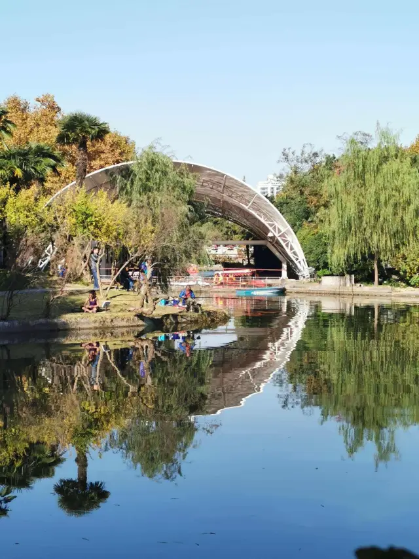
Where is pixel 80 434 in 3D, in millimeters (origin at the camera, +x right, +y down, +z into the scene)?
(-1997, 2399, 12055)

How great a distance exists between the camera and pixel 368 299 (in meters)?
48.2

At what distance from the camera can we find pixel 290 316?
116 ft

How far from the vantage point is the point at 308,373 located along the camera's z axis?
18.3 metres

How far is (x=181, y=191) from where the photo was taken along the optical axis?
4244cm

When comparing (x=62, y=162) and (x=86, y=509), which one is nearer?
(x=86, y=509)

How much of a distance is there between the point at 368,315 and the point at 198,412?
22575 millimetres

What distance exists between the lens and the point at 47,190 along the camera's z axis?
2477 inches

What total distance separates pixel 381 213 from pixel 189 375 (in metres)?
34.1

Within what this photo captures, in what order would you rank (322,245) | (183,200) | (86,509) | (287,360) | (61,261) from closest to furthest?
(86,509), (287,360), (61,261), (183,200), (322,245)

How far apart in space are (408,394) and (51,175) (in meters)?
53.8

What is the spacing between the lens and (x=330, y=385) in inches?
647

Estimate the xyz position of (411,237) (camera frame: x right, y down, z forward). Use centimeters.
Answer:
(1301, -270, 5000)

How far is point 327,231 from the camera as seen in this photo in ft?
172

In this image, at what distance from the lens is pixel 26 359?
2027cm

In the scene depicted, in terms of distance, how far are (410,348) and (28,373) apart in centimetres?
1121

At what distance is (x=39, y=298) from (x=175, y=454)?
23.7m

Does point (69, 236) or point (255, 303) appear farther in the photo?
point (255, 303)

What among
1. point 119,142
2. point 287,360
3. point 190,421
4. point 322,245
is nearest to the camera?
point 190,421

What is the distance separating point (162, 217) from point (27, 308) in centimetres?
910

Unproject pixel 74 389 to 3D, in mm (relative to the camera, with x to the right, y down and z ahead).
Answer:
(-2759, 2255, 15922)

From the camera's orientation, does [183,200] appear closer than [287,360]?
No

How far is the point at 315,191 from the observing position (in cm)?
7531
